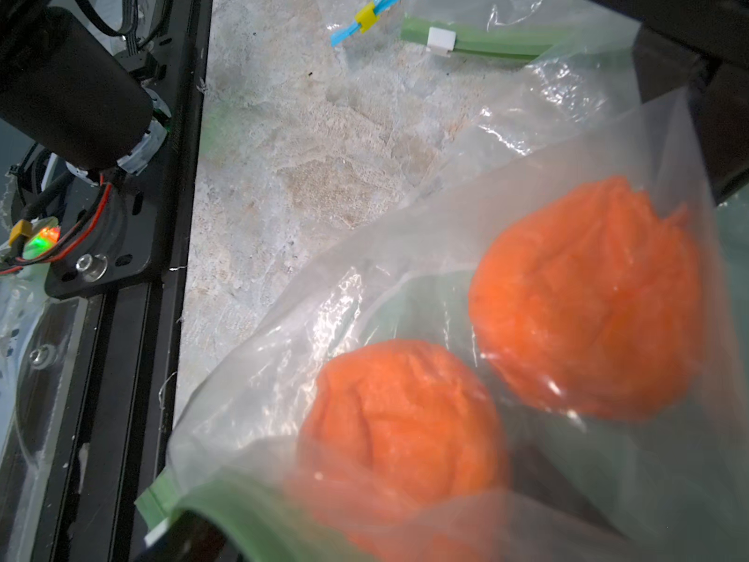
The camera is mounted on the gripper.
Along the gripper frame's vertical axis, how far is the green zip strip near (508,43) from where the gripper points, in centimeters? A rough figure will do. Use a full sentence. The gripper's vertical error to the green zip strip near (508,43), expressed in its own frame, is 12 centimeters up.
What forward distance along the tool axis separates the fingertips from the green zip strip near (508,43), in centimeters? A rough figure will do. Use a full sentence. In the gripper's forward direction, the gap from the tips to the green zip strip near (508,43) measures 14 centimeters.
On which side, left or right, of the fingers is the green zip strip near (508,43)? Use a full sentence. Measured against the claw, the green zip strip near (508,43) lies right.
